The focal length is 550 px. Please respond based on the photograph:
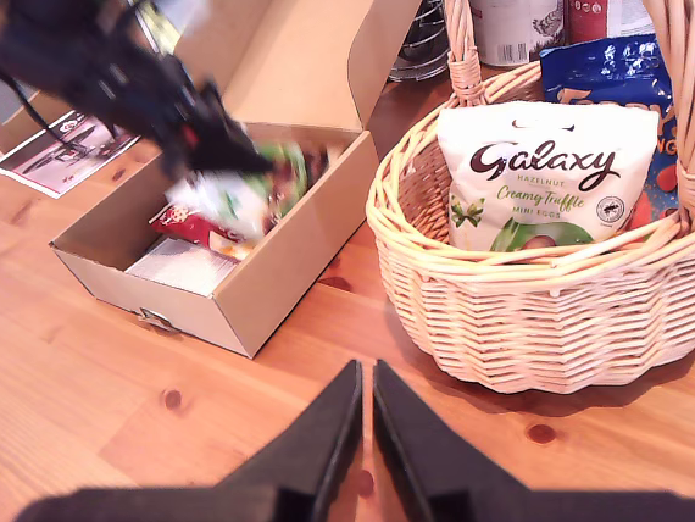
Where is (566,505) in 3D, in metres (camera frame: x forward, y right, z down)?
(0.054, 0.022, 0.024)

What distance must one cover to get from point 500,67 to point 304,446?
600 millimetres

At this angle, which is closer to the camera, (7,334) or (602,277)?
(602,277)

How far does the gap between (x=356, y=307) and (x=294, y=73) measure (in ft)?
0.857

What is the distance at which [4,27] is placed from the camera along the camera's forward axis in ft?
1.063

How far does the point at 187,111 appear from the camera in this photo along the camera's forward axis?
1.258 ft

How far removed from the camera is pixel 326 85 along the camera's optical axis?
1.680ft

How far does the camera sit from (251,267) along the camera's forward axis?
1.246 feet

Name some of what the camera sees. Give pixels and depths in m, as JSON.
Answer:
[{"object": "printed paper", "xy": [57, 149], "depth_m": 0.784}, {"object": "basket", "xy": [509, 307], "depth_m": 0.254}, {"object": "red bag", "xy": [185, 226], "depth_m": 0.499}, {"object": "box", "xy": [240, 300], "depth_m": 0.378}, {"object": "white Galaxy bag", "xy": [544, 178], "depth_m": 0.302}]

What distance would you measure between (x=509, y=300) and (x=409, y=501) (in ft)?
0.586

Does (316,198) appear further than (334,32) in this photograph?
No

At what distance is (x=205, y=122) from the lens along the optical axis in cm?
38.9

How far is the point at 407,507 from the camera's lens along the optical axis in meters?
0.085

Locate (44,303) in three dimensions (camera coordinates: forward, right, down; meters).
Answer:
(0.527, -0.284, 0.040)

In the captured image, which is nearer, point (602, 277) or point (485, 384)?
point (602, 277)

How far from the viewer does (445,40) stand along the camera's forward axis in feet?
2.066

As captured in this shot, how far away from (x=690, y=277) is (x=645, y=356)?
0.049m

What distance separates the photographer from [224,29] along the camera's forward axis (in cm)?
57.4
